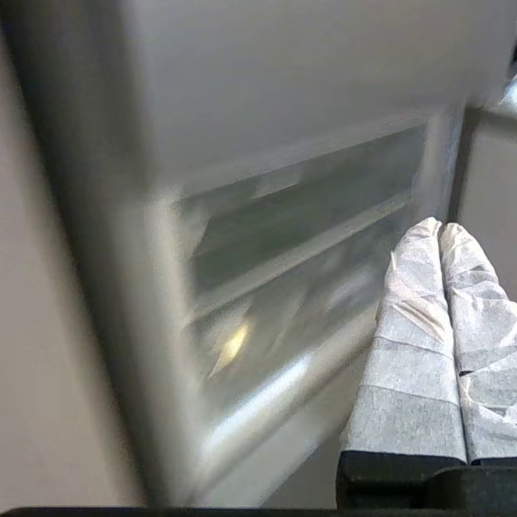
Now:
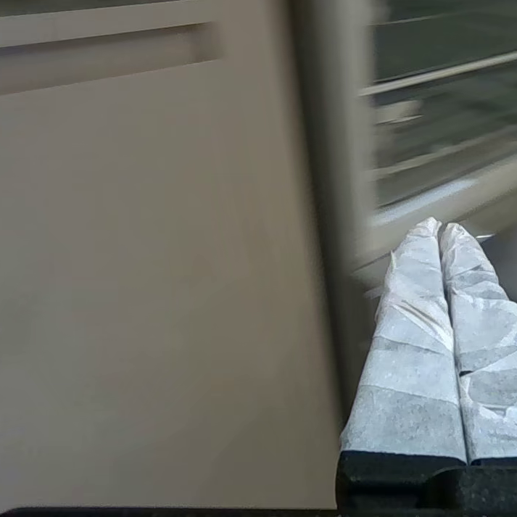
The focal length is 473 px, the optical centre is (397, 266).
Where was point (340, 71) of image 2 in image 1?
[154, 306]
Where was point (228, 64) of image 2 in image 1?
out of view
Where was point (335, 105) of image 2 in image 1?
[154, 338]
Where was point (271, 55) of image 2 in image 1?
[59, 303]
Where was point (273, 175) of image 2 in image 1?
[83, 417]
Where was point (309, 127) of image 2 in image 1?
[125, 361]
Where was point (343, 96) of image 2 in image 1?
[162, 329]
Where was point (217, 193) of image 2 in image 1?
[4, 451]
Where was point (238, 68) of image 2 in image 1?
[13, 322]
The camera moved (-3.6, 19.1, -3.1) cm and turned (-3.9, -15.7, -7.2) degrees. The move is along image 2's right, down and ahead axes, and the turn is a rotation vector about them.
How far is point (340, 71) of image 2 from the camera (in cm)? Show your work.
Match in image 1: (154, 306)
Lens distortion: small
With the camera's turn undone = (154, 306) rotated by (3.9, 15.7, 7.2) degrees = (300, 251)
Shift in y = 251 − 71 = 180 px
Pixels from centre = 251 − 266 = -15 px
Depth = (focal length × move down − pixels from centre × move ahead) / shift = (473 × 19.1 − (-15) × (-3.1)) / 180 = (9034.3 − 46.5) / 180 = 8987.8 / 180 = 49.9 cm
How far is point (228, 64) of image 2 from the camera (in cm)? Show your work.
Match in image 1: out of view, so can't triangulate
Depth by eye ≈ 48.6 cm
